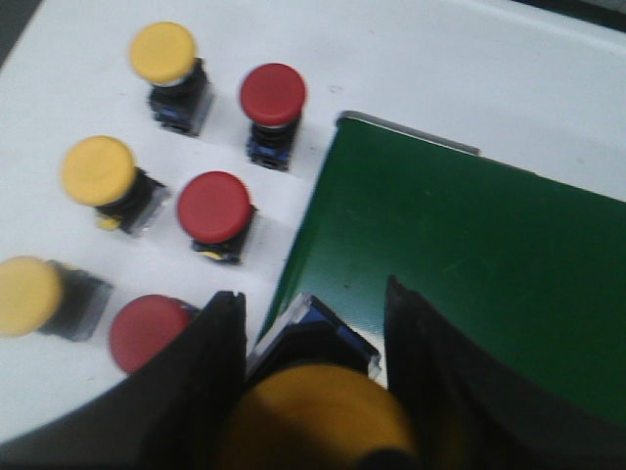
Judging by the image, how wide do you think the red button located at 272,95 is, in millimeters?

~35 mm

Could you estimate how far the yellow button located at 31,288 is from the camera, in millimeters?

~233 mm

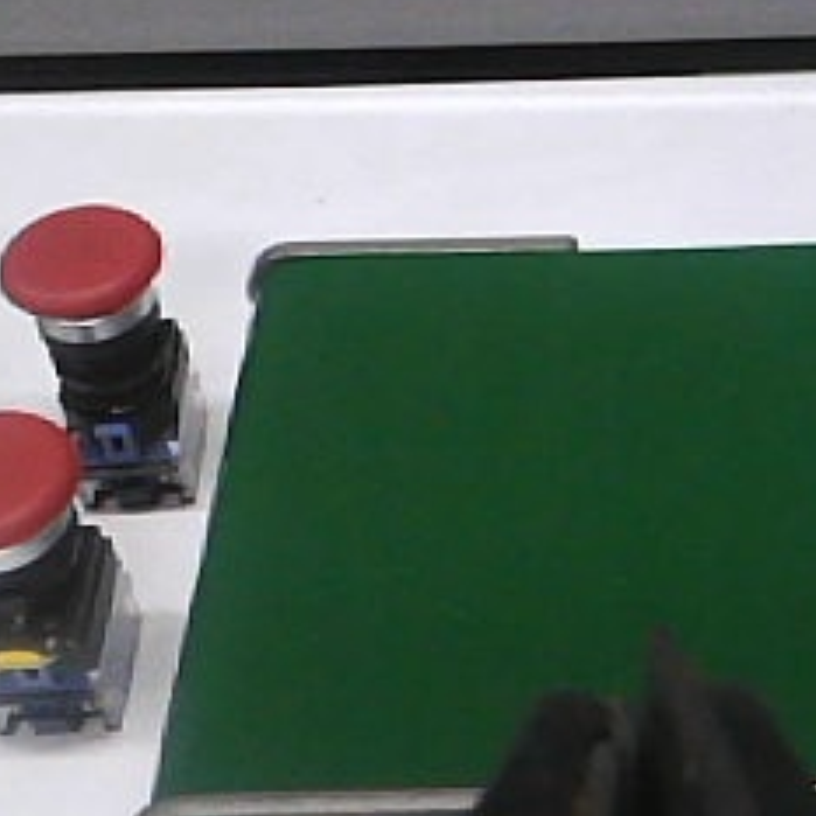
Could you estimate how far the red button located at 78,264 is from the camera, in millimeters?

~409 mm

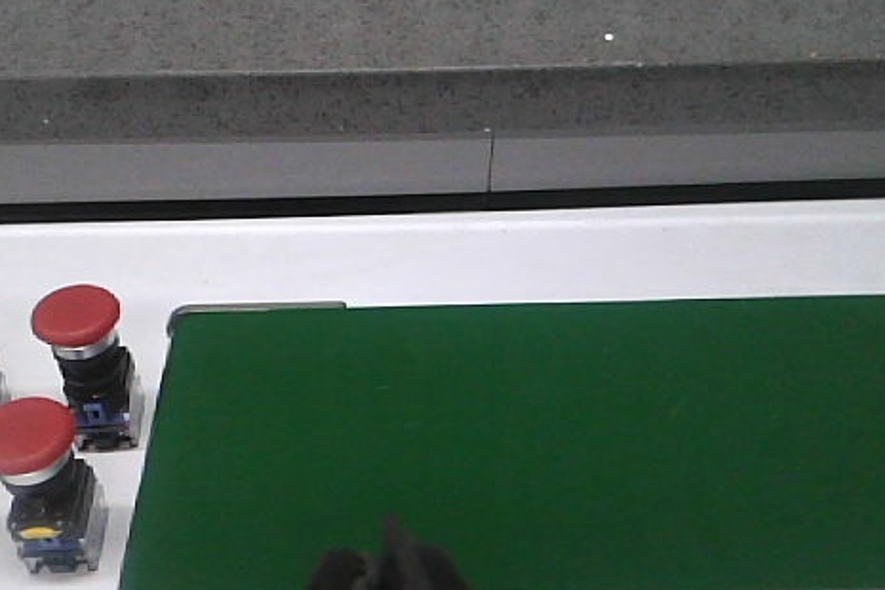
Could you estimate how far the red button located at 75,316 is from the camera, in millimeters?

~409 mm

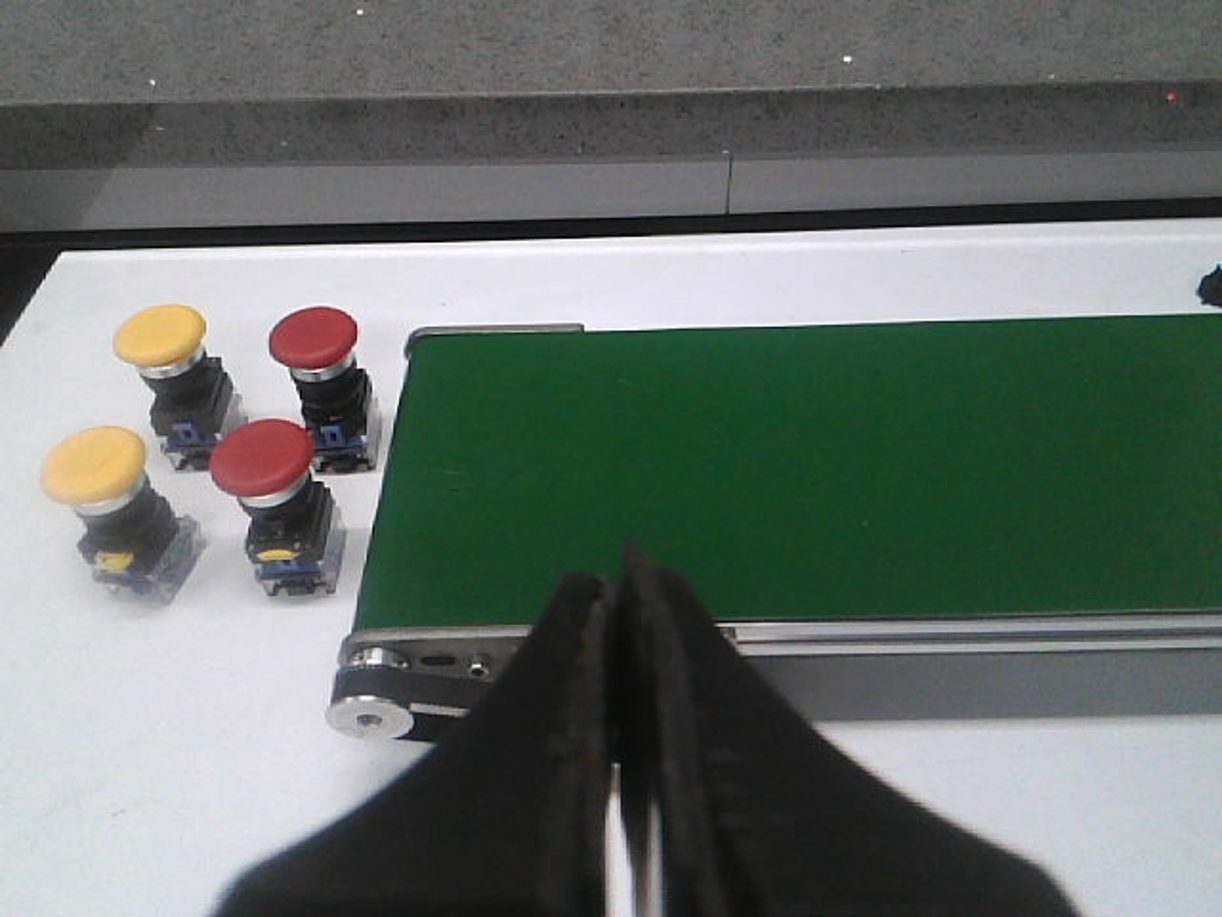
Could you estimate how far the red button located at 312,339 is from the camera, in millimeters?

~410 mm

